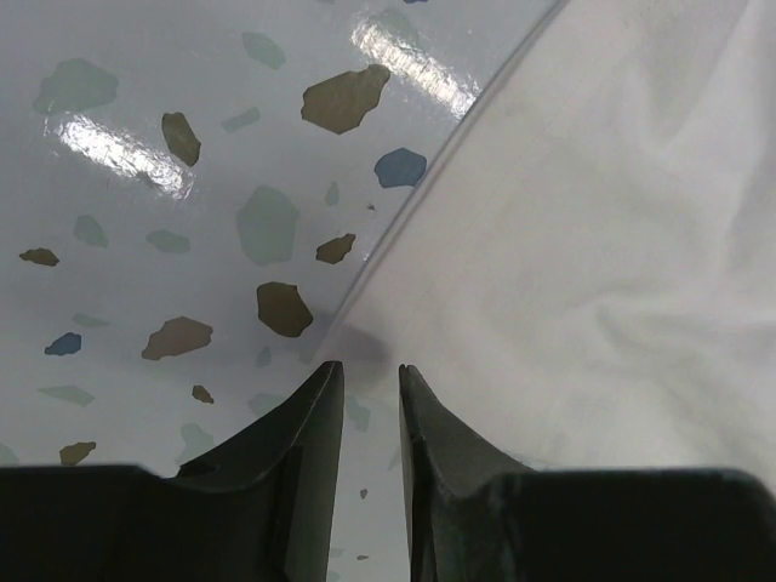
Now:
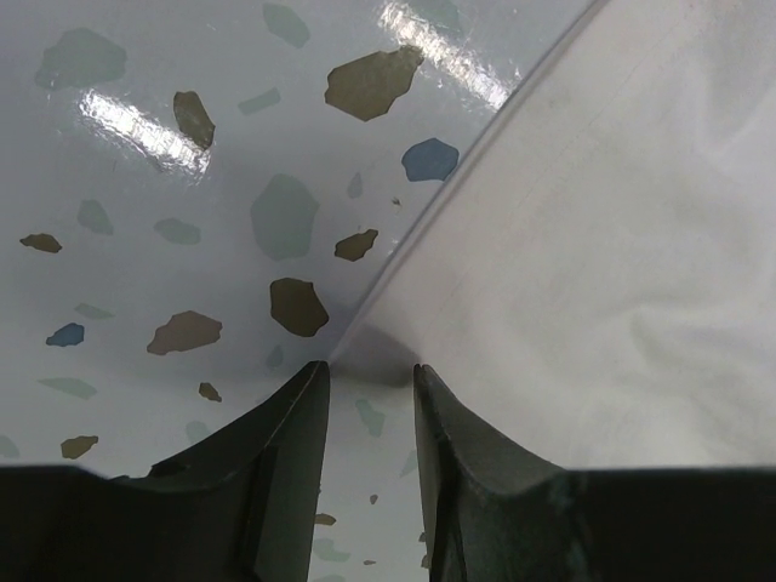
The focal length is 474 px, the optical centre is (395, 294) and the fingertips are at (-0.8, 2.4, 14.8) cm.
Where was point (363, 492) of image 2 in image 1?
[353, 487]
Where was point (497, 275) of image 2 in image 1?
[468, 272]
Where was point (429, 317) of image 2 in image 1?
[407, 314]
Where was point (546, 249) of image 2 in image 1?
[511, 246]
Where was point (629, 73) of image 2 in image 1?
[576, 83]
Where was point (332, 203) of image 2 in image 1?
[312, 210]
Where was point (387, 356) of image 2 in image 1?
[369, 353]
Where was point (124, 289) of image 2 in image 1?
[118, 298]
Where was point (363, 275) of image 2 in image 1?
[343, 277]
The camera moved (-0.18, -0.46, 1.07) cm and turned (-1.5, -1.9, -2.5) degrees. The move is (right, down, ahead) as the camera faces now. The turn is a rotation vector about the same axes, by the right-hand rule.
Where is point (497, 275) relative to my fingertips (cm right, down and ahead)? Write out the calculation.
Same point in image 1: (468, 272)
Lens distortion: small
With the camera's turn undone = (468, 272) rotated by (1.5, 1.9, 2.5) degrees = (485, 263)
Disparity in x = 485 - 497 = -12 px
Pixels from centre = 485 - 395 = 90 px
Depth = (focal length * move right - pixels from centre * move ahead) / disparity = (474 * (-0.18) - 90 * 1.07) / (-12) = (-85.32 - 96.3) / (-12) = -181.62 / (-12) = 15.1 cm
Right of the camera = (x - centre x) * depth / focal length = (497 - 395) * 15.1 / 474 = 3.2 cm
Down from the camera = (y - centre y) * depth / focal length = (275 - 294) * 15.1 / 474 = -0.6 cm
Offset = (right, down, depth) - fingertips = (3.2, -0.6, 15.1) - (-0.8, 2.4, 14.8) = (4.0, -3.0, 0.3) cm
Is that point where the fingertips would close? no
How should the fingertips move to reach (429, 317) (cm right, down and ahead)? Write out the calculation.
Same point in image 1: (407, 314)
Lens distortion: small
With the camera's turn undone = (407, 314) rotated by (1.5, 1.9, 2.5) degrees = (422, 302)
Disparity in y = 302 - 317 = -15 px
Pixels from centre = 302 - 294 = 8 px
Depth = (focal length * move down - pixels from centre * move ahead) / disparity = (474 * (-0.46) - 8 * 1.07) / (-15) = (-218.04 - 8.56) / (-15) = -226.6 / (-15) = 15.1 cm
Right of the camera = (x - centre x) * depth / focal length = (429 - 395) * 15.1 / 474 = 1.1 cm
Down from the camera = (y - centre y) * depth / focal length = (317 - 294) * 15.1 / 474 = 0.7 cm
Offset = (right, down, depth) - fingertips = (1.1, 0.7, 15.1) - (-0.8, 2.4, 14.8) = (1.9, -1.7, 0.3) cm
Is that point where the fingertips would close? maybe
